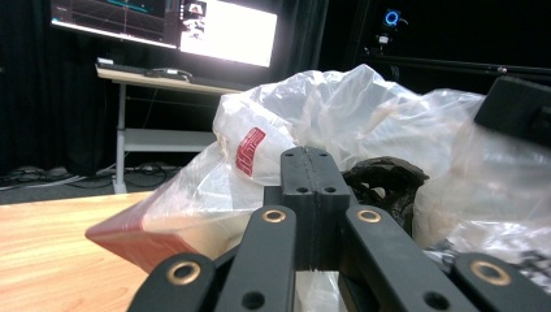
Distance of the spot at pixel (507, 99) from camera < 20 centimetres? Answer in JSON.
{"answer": true}
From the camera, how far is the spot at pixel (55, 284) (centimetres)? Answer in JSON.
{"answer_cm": 31.0}
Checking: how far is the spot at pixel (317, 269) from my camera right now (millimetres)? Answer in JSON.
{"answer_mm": 85}
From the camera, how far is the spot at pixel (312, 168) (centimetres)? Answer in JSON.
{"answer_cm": 10.1}
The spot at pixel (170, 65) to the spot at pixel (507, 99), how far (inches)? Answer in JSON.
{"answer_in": 79.7}
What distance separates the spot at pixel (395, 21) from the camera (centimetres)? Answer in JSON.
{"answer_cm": 136.9}
